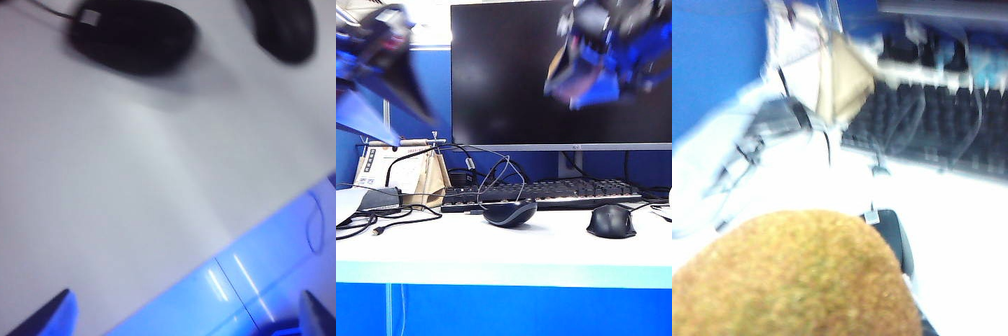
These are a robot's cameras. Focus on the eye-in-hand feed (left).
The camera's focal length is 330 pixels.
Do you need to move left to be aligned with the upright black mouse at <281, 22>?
no
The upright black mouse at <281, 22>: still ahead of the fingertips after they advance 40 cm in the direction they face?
no
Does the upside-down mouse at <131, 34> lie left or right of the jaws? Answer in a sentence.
Aligning the TCP with the upside-down mouse at <131, 34> requires a shift to the left.
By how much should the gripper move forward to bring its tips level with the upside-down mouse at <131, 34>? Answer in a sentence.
The axial distance from the jaws to the upside-down mouse at <131, 34> is 21.9 cm.
